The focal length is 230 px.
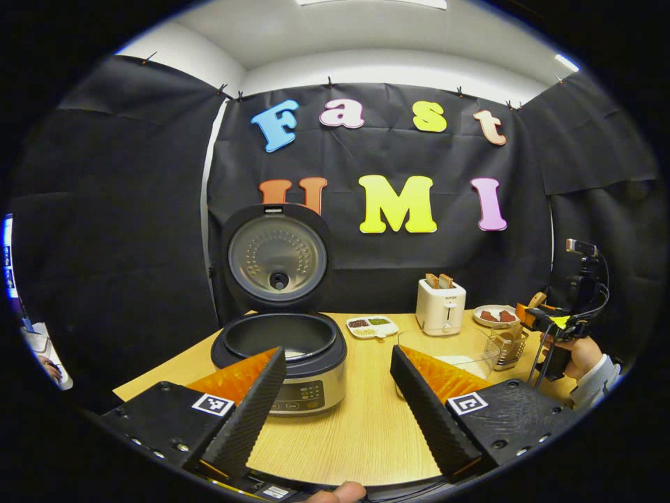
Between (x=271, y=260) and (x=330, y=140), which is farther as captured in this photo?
(x=330, y=140)

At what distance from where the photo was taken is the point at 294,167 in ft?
3.005

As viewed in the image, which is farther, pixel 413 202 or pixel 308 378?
pixel 413 202

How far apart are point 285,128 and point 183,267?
2.816 ft

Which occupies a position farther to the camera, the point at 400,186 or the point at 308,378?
the point at 400,186

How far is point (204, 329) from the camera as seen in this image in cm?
87.2

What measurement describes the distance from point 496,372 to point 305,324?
0.437 m

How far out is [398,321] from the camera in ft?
2.348

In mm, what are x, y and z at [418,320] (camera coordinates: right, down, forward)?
(275, 260, 672)

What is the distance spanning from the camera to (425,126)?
0.834 m

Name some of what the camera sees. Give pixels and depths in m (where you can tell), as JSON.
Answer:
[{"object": "holder", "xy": [511, 346], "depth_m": 0.319}, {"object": "clear glass bowl", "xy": [451, 349]}, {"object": "rice cooker", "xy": [311, 363], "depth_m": 0.265}]

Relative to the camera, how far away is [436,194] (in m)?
0.857

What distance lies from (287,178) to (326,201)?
0.712 ft

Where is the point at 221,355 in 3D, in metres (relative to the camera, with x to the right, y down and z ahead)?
(-0.166, 0.169, 0.259)

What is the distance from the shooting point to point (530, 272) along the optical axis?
2.293 feet

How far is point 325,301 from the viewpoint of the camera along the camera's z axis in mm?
908

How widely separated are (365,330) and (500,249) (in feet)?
2.355

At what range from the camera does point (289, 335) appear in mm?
399
